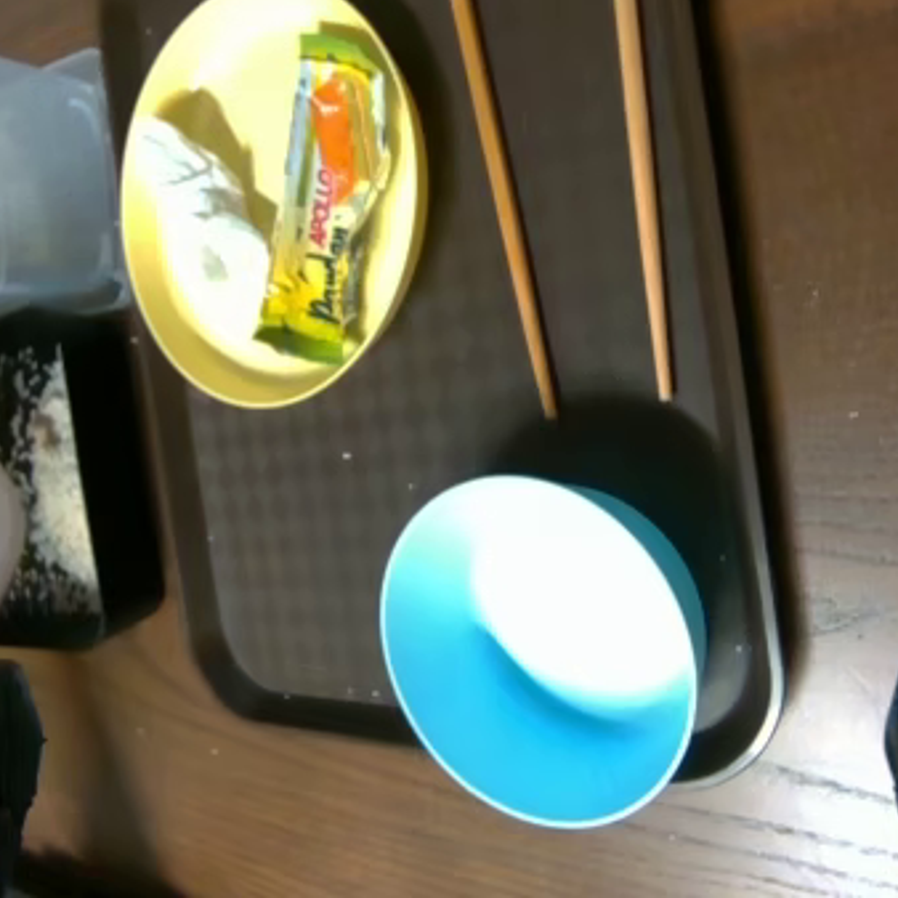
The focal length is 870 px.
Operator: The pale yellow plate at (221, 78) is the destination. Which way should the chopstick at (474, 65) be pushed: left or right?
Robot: left
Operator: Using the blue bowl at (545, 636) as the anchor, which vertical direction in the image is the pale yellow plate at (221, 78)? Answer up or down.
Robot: up
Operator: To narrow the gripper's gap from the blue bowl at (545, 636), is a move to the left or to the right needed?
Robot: right
